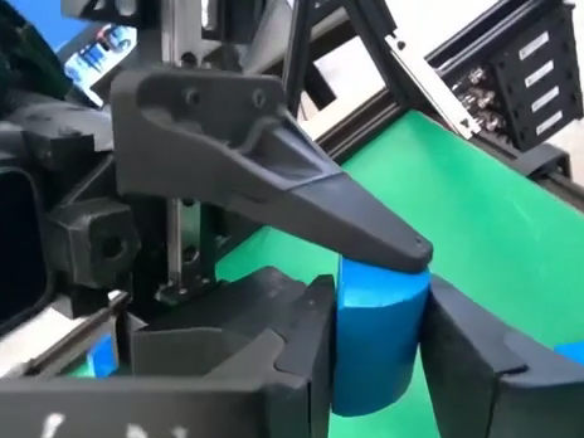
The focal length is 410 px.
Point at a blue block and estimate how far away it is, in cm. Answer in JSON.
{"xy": [373, 330], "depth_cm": 8.8}
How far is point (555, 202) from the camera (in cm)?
33.8
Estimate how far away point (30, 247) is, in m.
0.114
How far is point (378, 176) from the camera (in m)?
0.479
